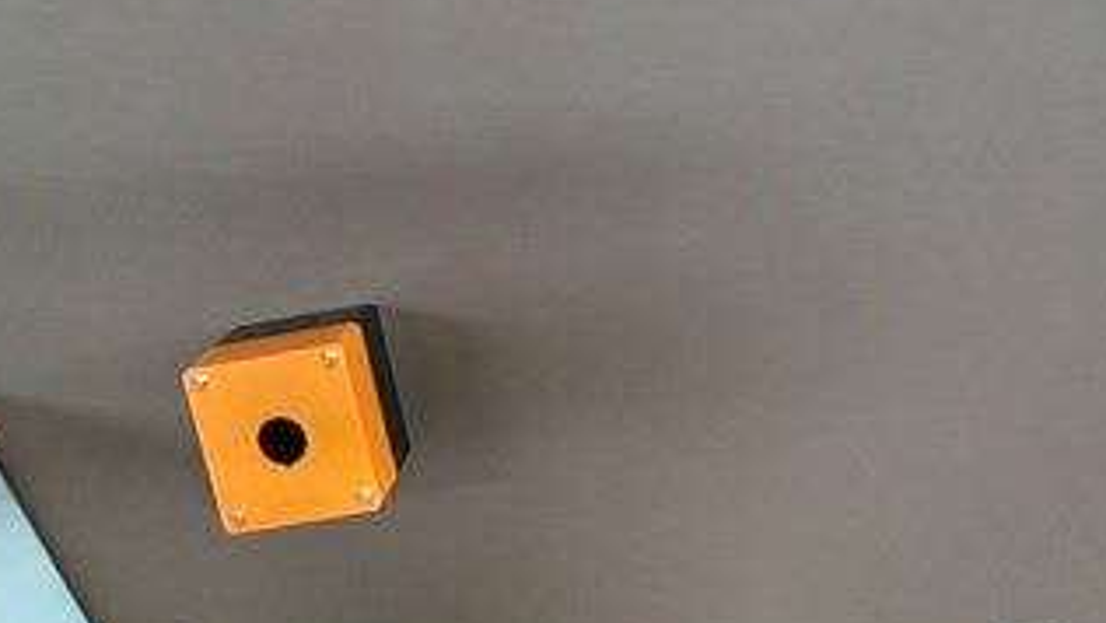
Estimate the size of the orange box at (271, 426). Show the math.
Physical span ≈ 8.6 cm
Endpoints: (199, 443), (398, 399)
Apparent span = √((398 − 199)² + (443 − 399)²) = 204 px
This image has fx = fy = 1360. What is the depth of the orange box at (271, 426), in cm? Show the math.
Distance from the camera = focal length × physical span / apparent span = 1360 × 8.6 / 204 = 57.3 cm
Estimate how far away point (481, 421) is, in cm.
64.3
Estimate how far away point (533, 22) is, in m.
0.606
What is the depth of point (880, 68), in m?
0.607
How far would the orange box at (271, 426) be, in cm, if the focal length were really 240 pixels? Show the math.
Distance from the camera = focal length × physical span / apparent span = 240 × 8.6 / 204 = 10.1 cm
